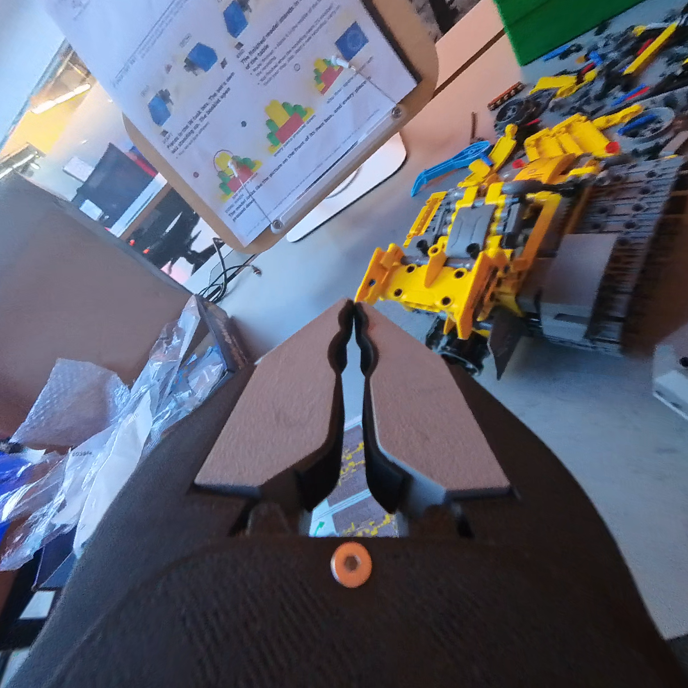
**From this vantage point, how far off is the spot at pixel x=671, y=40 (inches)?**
Approximately 10.4 inches.

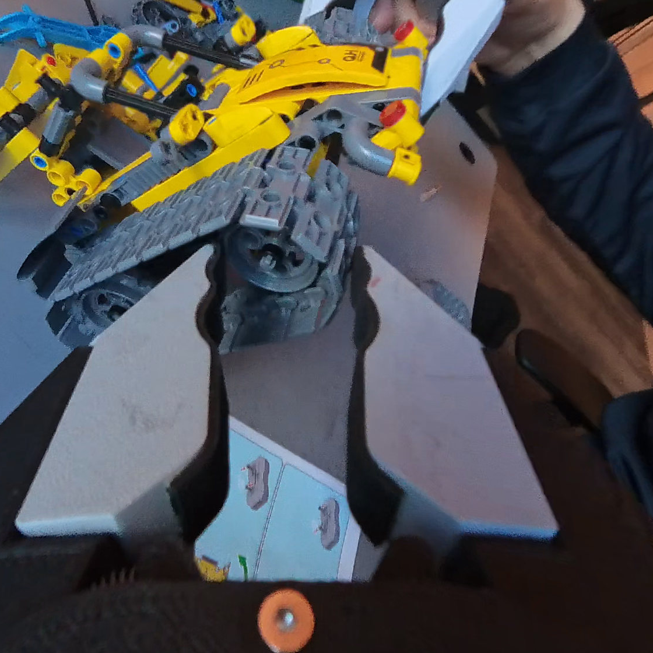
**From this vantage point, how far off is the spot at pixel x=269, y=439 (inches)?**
Approximately 11.1 inches.

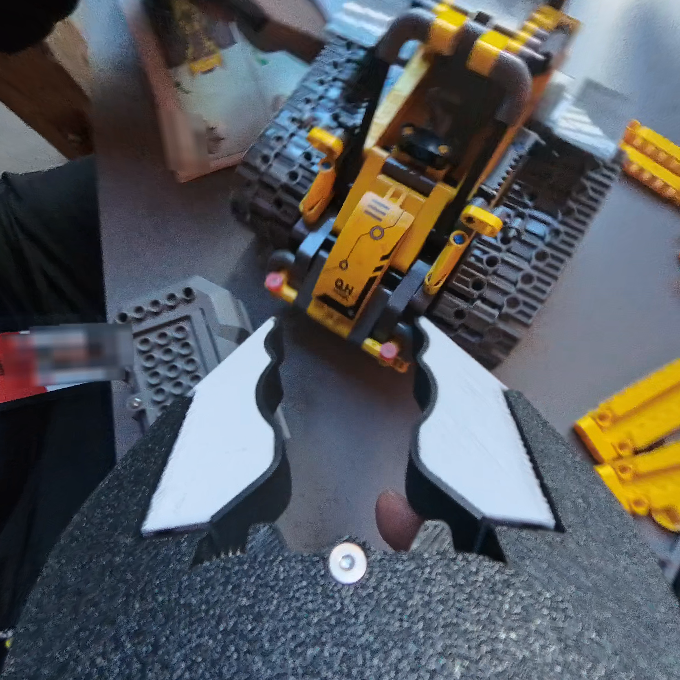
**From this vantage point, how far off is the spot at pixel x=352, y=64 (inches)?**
Approximately 6.1 inches.

